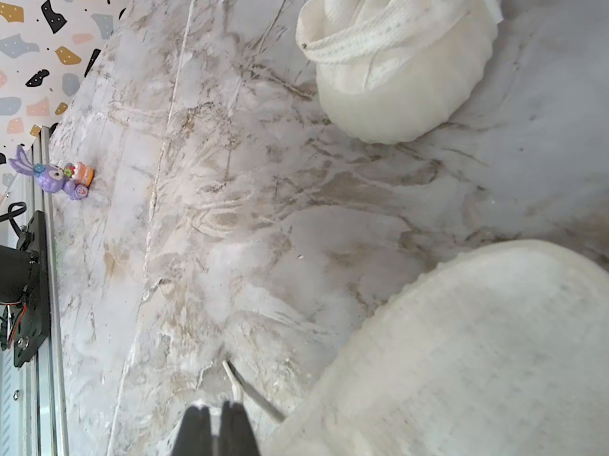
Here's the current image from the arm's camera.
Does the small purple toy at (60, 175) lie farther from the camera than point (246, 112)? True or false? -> true
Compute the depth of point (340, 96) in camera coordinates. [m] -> 0.197 m
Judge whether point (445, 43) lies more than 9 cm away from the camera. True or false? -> true
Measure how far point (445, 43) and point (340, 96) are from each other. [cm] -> 4.7 cm
